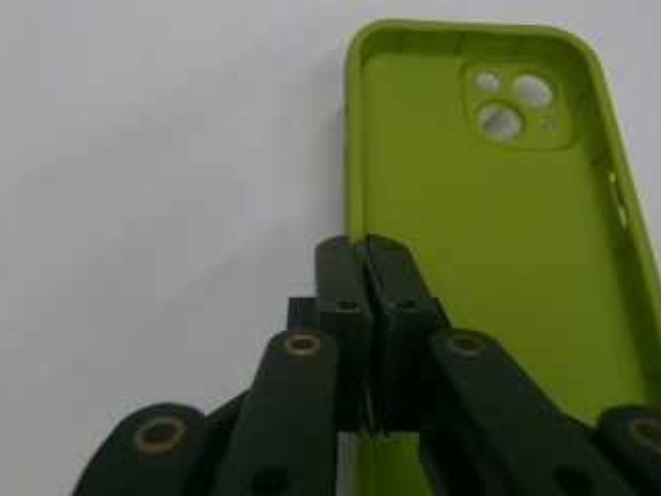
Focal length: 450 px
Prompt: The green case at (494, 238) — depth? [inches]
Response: Maybe 4.3 inches.

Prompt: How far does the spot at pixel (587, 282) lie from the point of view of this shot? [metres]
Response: I'd say 0.106 metres.

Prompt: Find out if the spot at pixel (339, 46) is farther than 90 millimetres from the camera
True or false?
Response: True

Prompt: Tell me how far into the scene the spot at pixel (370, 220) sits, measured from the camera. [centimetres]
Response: That's 11.0 centimetres.

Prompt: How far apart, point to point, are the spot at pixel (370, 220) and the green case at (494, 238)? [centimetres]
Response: I'd say 3.0 centimetres.

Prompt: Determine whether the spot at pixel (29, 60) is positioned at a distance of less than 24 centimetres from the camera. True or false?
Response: True

